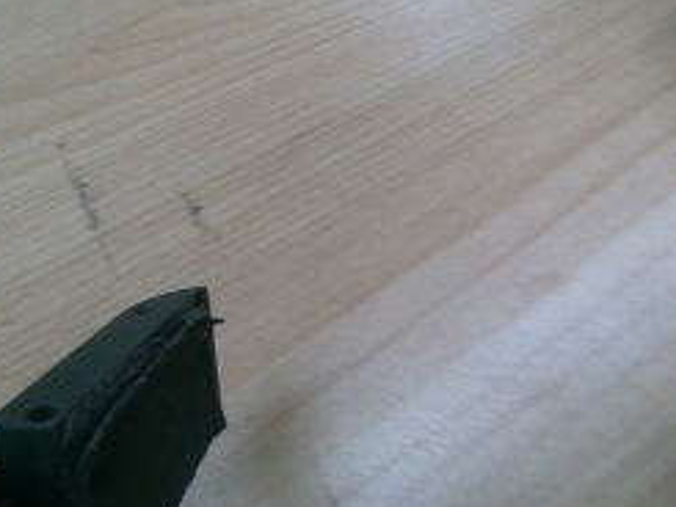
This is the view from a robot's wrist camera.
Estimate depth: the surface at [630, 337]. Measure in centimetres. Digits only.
11.1

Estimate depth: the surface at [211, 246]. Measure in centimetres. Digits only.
13.7

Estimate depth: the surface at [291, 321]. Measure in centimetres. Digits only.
12.5

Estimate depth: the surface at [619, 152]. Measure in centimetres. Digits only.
13.1

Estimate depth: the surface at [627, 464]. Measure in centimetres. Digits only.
10.1

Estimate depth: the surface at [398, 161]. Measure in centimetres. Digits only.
13.9

